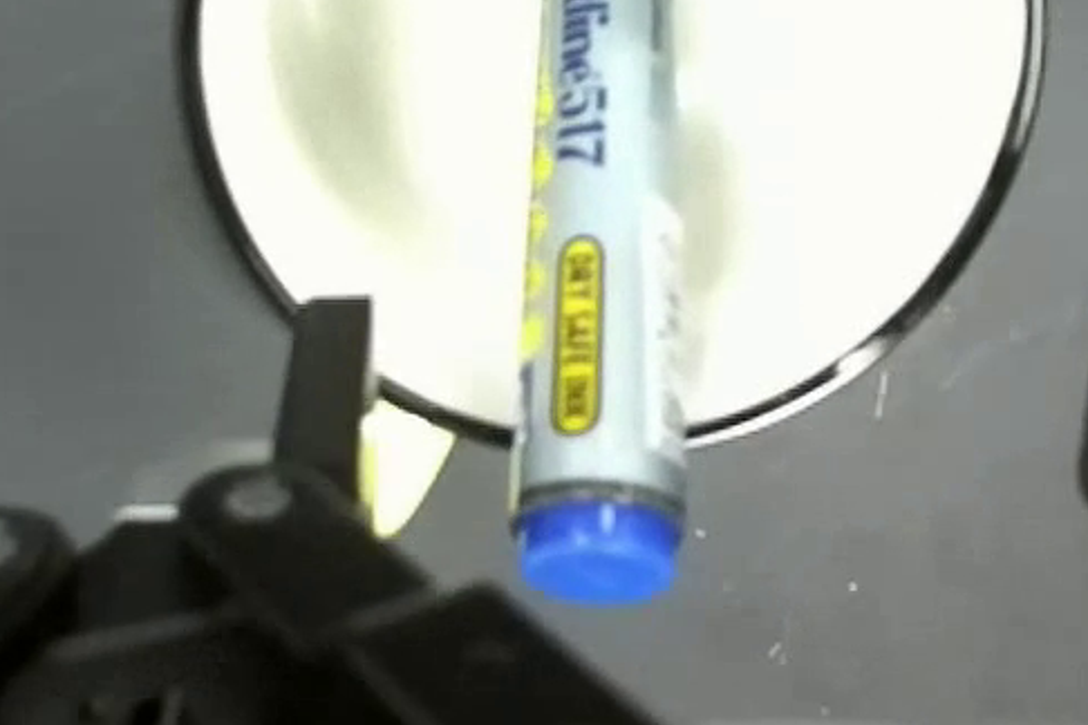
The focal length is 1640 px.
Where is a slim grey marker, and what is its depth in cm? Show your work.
Location: (607, 146)
Edges: (536, 154), (673, 158)
Span in the image = √((673 - 536)² + (158 - 154)²) = 137 px
Actual span ≈ 1.5 cm
Depth = focal length · actual span / span in the image = 1640 · 1.5 / 137 = 18.0 cm
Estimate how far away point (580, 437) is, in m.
0.174
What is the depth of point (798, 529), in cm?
29.3
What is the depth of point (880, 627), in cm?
29.9
